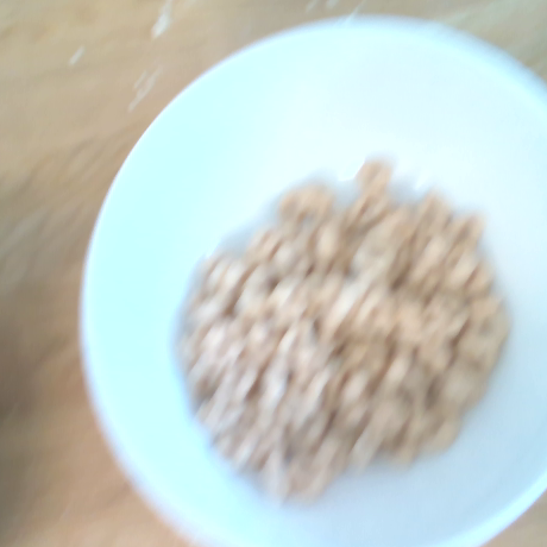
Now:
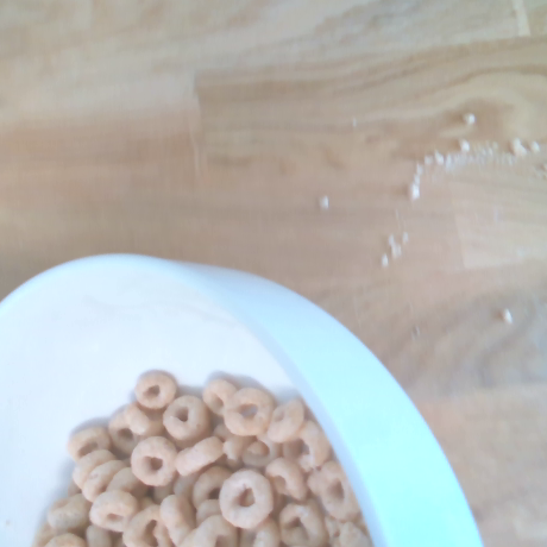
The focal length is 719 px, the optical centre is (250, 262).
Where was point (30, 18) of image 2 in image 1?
out of view
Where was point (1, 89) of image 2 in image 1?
out of view
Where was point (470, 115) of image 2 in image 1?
out of view
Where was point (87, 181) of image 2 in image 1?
out of view
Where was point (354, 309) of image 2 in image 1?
[93, 167]
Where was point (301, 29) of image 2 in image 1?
out of view
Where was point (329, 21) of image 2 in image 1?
out of view
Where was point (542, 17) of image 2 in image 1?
out of view
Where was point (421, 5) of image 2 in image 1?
out of view
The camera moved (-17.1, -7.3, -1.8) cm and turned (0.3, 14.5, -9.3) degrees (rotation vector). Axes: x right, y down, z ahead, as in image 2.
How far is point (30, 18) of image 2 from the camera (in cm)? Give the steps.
Same point in image 1: out of view, so can't triangulate
Depth ≈ 30.5 cm
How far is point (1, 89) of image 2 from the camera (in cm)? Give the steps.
Same point in image 1: out of view, so can't triangulate
Depth ≈ 29.7 cm
